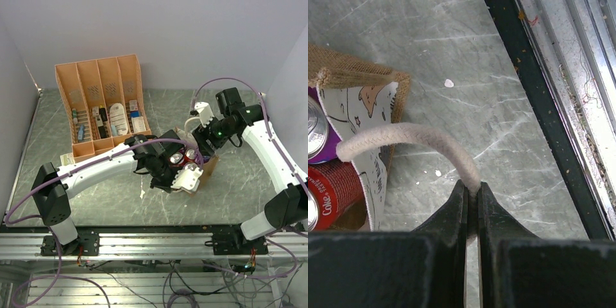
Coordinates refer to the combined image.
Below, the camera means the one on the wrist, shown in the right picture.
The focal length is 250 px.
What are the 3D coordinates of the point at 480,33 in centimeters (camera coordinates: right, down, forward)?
(2.0, -12.9, 26.8)

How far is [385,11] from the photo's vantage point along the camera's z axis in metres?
0.27

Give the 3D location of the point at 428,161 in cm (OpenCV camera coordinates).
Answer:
(-4.0, 0.9, 30.6)

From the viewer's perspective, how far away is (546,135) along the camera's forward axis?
0.984 ft

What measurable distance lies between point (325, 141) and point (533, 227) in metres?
0.25

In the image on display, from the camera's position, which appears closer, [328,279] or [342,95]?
[328,279]

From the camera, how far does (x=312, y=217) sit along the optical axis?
0.676 ft

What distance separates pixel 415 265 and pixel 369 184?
158 millimetres

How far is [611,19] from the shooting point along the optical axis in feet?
0.82

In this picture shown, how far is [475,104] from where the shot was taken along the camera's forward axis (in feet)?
0.94

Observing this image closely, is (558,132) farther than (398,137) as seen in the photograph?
Yes

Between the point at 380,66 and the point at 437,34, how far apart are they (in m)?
0.07

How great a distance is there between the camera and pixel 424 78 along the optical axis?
0.932 ft

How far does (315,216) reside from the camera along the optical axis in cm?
20.5

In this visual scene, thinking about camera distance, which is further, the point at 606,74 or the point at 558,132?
the point at 558,132

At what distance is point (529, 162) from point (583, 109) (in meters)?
0.09

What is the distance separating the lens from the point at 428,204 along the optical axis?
31.9cm
